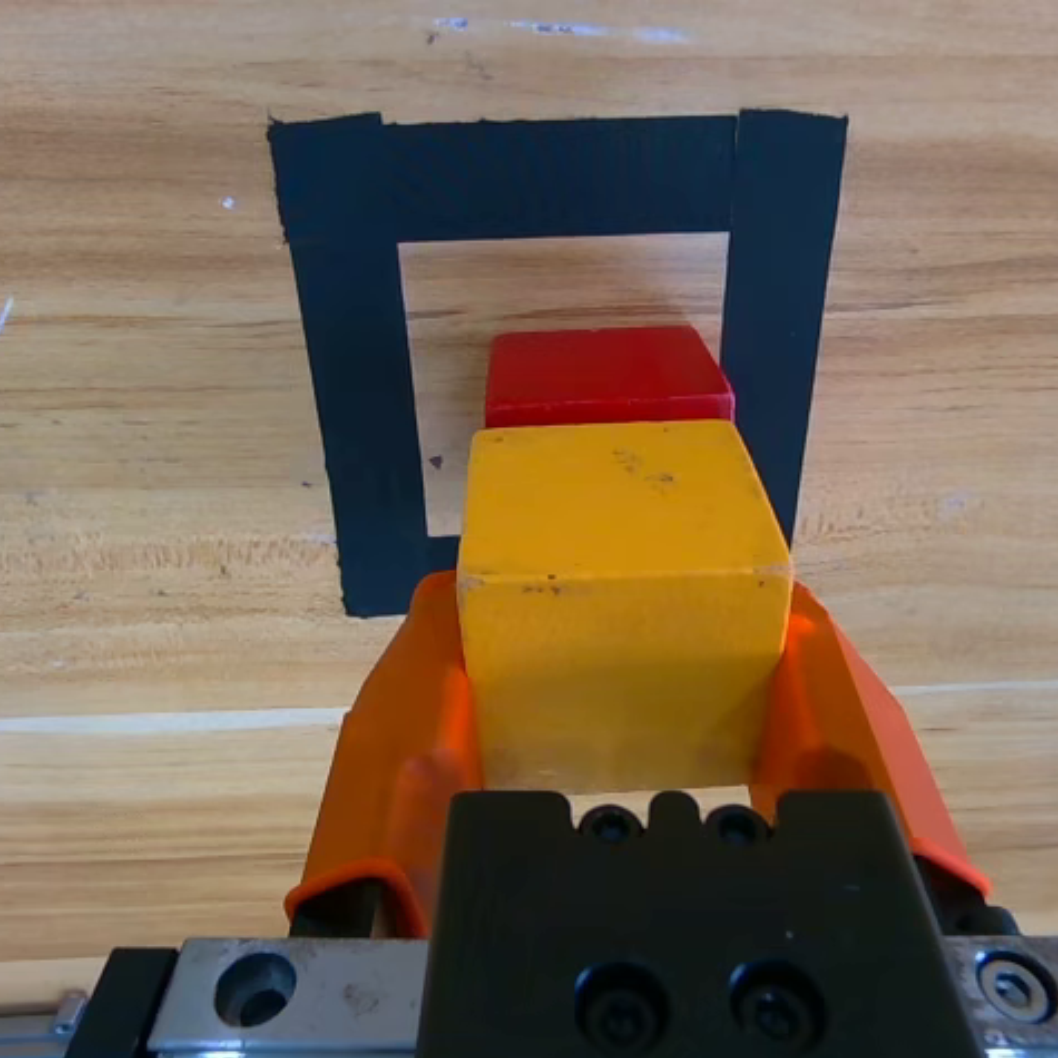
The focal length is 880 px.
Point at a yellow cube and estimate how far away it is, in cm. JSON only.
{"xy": [624, 584], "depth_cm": 11.0}
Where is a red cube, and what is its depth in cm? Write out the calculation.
Position in the image: (606, 379)
Edges: (487, 378), (721, 373)
Apparent size = sqrt((721 - 487)^2 + (378 - 373)^2) = 234 px
Actual size ≈ 3.9 cm
Depth = focal length * actual size / apparent size = 880 * 3.9 / 234 = 14.7 cm
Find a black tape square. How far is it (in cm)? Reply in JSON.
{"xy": [366, 357], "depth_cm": 17.2}
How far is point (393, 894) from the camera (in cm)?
9.0
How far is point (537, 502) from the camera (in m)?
0.12
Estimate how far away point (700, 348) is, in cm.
15.9
